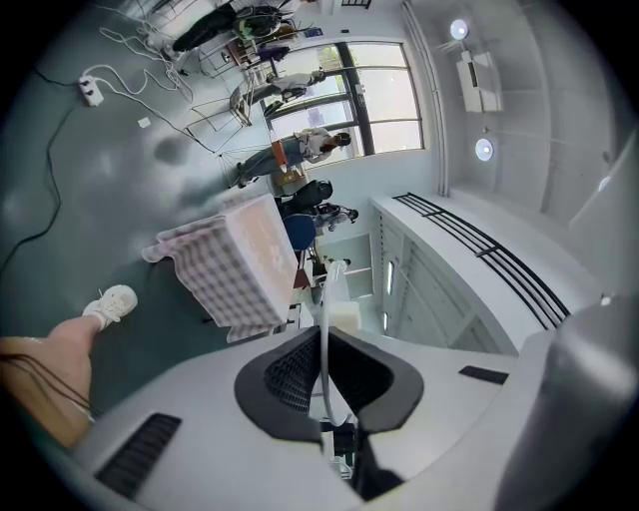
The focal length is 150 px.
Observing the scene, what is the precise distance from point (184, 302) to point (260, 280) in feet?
2.23

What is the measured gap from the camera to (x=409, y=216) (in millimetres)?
2691

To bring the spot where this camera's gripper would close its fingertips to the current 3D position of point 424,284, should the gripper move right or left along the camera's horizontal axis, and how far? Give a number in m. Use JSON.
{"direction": "right", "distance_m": 2.027}

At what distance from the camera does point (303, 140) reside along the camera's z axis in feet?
4.97

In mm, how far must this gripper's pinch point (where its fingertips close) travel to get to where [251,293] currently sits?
622

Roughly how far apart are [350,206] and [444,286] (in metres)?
3.21

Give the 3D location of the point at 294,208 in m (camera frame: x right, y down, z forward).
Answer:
(-0.336, -0.569, 1.807)

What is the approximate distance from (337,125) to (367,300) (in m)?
6.44

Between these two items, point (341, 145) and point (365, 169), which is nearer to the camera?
point (341, 145)

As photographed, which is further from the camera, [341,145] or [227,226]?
[341,145]

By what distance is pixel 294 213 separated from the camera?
1.82 meters

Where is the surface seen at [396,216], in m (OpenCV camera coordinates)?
(1.537, -0.770, 2.825)

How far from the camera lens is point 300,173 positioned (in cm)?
328.9

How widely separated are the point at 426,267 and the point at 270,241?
2.78 meters

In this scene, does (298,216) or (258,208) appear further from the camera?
(298,216)

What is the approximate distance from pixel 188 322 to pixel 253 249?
0.75 meters

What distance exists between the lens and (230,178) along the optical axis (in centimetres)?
153.6

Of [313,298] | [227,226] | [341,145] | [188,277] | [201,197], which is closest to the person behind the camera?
[227,226]

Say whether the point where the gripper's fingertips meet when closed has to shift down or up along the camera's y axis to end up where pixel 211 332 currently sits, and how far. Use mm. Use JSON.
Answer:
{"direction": "down", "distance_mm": 533}

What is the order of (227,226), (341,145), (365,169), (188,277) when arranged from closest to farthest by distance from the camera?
(227,226) → (188,277) → (341,145) → (365,169)

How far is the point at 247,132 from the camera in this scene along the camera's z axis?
205.5 centimetres

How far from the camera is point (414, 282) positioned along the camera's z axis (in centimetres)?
300.6

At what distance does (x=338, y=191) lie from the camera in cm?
405.7

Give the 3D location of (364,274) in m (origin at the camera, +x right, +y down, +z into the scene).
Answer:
(1.717, 0.830, 5.743)

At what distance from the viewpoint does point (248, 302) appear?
65.6cm

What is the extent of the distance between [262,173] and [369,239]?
4.04 meters

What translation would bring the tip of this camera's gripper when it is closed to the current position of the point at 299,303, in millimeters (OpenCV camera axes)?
(-272, 546, 1625)
